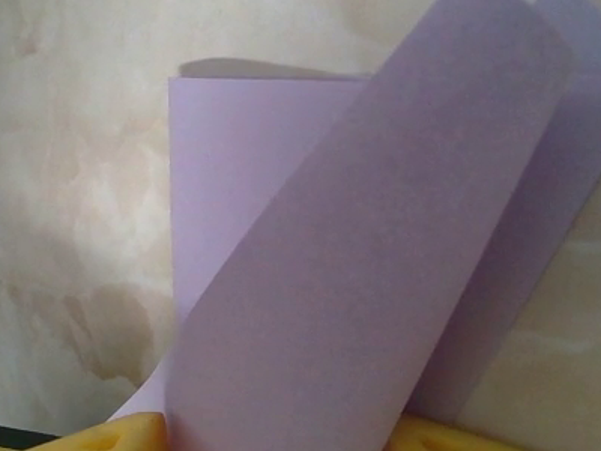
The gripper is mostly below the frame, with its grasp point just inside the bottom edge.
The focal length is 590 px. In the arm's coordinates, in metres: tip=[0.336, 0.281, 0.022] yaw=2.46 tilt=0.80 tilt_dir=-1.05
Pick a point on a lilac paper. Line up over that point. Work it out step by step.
Lilac paper: at (287, 387)
Going straight down, the gripper lands at: (276, 443)
Offset right in the picture ≈ 0.008 m
Offset up in the picture ≈ 0.014 m
Picture right, in the arm's axes = (cos(yaw), sin(yaw)) = (cos(2.46), sin(2.46)) = (-0.777, 0.630)
Picture up, in the arm's axes = (-sin(yaw), cos(yaw)) = (-0.630, -0.777)
Move = offset right · picture right + offset up · picture up = 0.008 · (-0.777, 0.630) + 0.014 · (-0.630, -0.777) = (-0.015, -0.006) m
Target = tip + move = (0.336, 0.281) + (-0.015, -0.006) = (0.321, 0.275) m
Distance to move = √((-0.015)² + (-0.006)²) = 0.016 m
Lined up before moving (within 0.02 m)? 0.016 < 0.02, so yes
